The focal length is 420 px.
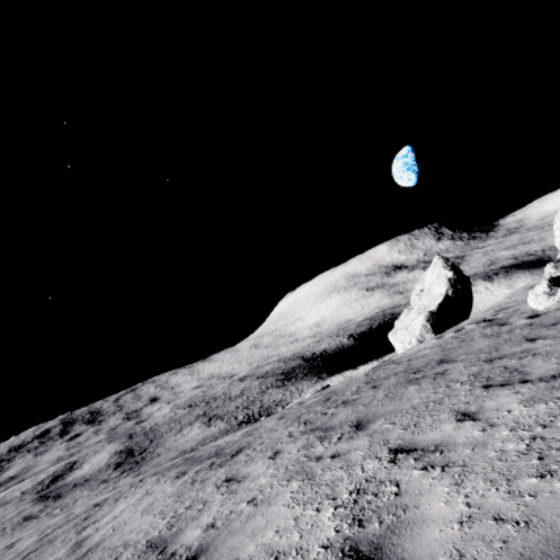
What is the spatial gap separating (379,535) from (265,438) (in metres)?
7.52

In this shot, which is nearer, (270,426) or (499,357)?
(499,357)

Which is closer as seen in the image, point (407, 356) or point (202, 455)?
point (202, 455)

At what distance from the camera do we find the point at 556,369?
6.05 metres

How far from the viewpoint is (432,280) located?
108 ft

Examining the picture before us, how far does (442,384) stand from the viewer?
808 cm

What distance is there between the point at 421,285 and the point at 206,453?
24.7 metres

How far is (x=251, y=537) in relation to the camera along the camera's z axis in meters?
4.74

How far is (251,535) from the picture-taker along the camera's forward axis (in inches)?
188

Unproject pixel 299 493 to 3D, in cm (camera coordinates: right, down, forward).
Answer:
(26, 296, 545)

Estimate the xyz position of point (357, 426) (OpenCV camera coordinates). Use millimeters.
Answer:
(1413, 2772, 7570)

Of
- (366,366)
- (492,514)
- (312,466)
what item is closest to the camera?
(492,514)

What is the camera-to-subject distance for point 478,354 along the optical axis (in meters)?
9.67

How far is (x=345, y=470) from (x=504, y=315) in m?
11.0

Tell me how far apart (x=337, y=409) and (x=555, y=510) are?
7617 mm

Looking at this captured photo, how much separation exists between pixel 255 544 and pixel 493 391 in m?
4.09

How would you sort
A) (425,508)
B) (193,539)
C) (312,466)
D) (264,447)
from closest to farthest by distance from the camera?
(425,508), (193,539), (312,466), (264,447)

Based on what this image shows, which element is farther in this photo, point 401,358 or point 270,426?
point 401,358

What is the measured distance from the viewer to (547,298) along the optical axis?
11621 millimetres

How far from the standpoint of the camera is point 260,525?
4973 mm

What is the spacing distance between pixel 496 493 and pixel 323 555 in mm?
1606

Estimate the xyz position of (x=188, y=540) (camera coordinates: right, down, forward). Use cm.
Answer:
(-132, 377, 557)

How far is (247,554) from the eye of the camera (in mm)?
4328
